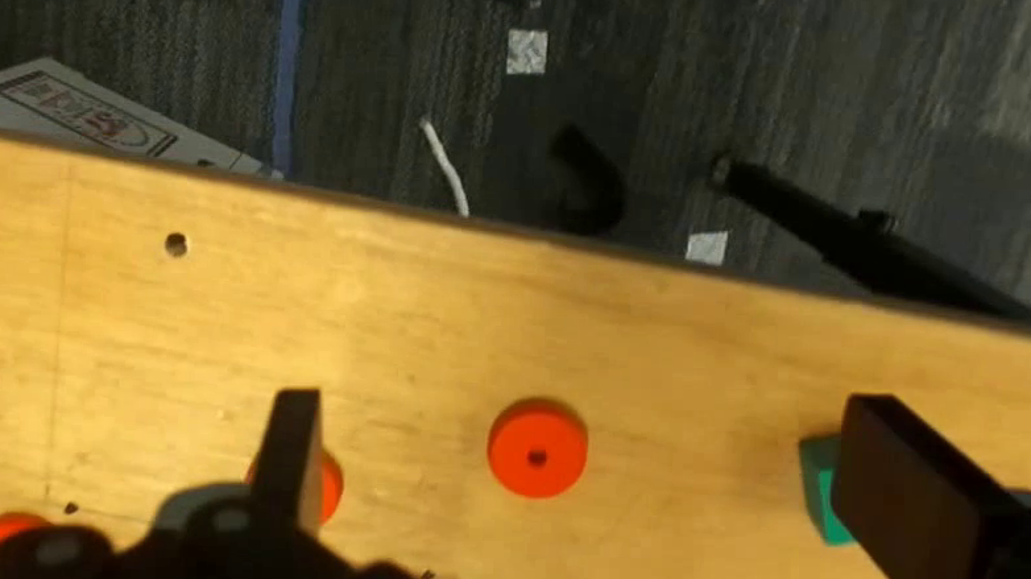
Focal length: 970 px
Question: Hey, how wide's the red disc near (535, 443)? Tell me briefly.
Answer: About 36 millimetres.

Question: How much distance separates the camera from the red disc near (535, 443)? Tell me briefly.
Answer: Roughly 361 millimetres from the viewpoint.

